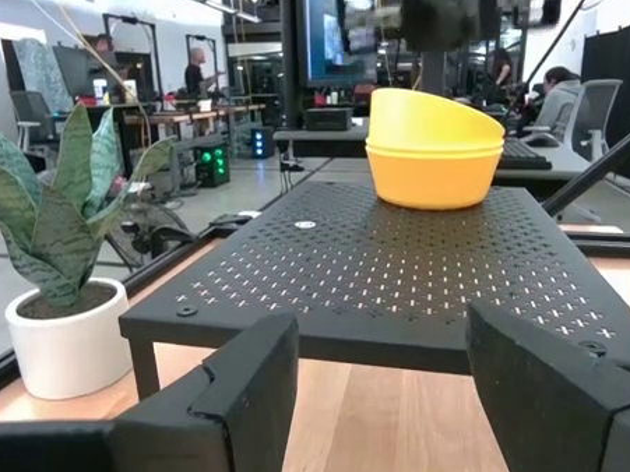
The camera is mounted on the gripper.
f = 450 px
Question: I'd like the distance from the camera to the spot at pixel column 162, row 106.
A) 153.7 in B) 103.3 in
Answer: A)

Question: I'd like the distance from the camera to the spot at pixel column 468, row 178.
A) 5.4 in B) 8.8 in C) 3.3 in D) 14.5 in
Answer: D)

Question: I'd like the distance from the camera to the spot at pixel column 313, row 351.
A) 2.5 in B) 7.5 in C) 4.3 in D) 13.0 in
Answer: B)

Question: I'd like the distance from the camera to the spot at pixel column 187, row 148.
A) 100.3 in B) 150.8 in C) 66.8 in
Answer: B)

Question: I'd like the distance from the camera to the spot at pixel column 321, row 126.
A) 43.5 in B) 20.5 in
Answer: A)

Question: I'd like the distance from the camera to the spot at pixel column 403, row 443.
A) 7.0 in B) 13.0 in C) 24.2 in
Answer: B)

